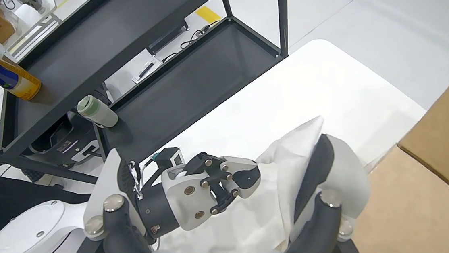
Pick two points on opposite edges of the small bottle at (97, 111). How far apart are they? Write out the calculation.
Real span ≈ 7.6 cm
Opposite edges: (92, 121), (103, 103)
Span in the image = √((103 − 92)² + (121 − 103)²) = 21 px
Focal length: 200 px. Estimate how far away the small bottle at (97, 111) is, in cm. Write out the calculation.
Depth = focal length × real span / span in the image = 200 × 7.6 / 21 = 72.4 cm
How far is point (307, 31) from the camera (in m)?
1.194
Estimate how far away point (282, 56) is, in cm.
69.5
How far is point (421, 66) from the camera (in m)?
0.933
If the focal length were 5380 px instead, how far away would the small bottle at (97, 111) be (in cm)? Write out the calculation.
Depth = focal length × real span / span in the image = 5380 × 7.6 / 21 = 1947.0 cm
